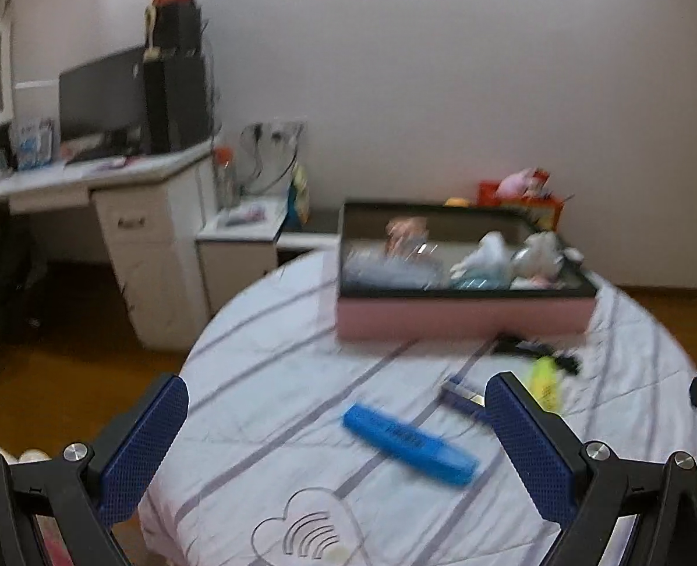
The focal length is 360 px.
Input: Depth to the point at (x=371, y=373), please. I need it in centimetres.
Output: The point at (x=371, y=373) sits about 30.1 centimetres away.
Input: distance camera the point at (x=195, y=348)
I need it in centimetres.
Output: The point at (x=195, y=348) sits about 32.0 centimetres away.
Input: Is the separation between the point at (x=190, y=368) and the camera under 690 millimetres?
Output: Yes
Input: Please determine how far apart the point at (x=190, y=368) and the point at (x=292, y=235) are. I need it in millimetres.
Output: Looks like 1025 millimetres.
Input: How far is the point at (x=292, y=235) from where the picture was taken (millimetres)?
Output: The camera is 1286 millimetres from the point at (x=292, y=235).
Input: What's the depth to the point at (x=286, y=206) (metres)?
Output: 1.372 metres from the camera.
